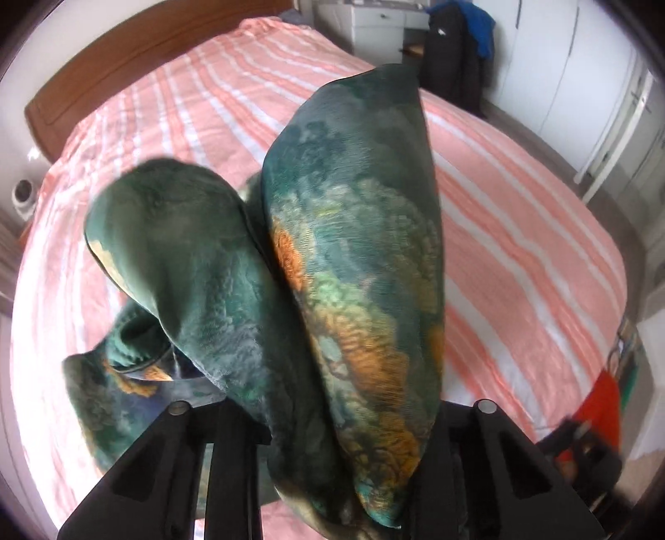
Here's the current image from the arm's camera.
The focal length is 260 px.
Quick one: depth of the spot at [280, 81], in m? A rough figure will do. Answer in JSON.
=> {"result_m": 0.69}
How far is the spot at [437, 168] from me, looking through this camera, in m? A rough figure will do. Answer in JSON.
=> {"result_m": 0.44}
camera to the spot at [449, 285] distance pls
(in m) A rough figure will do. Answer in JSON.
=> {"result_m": 0.34}
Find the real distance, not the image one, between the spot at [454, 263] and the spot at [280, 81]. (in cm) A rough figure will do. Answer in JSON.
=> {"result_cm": 81}
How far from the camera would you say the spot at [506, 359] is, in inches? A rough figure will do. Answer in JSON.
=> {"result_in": 11}
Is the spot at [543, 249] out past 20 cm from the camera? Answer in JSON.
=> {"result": true}
